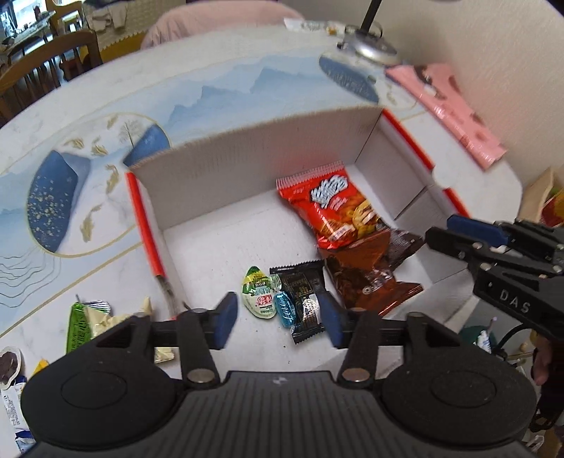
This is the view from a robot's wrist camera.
* **depth to the spot at (276, 128):** 23.1 centimeters
* **the spot at (174, 342) distance to camera:** 8.9 centimeters
* **farther from viewpoint the spot at (359, 272) vs the spot at (359, 364):** the spot at (359, 272)
* **the spot at (177, 54) z-depth:** 43.6 centimeters
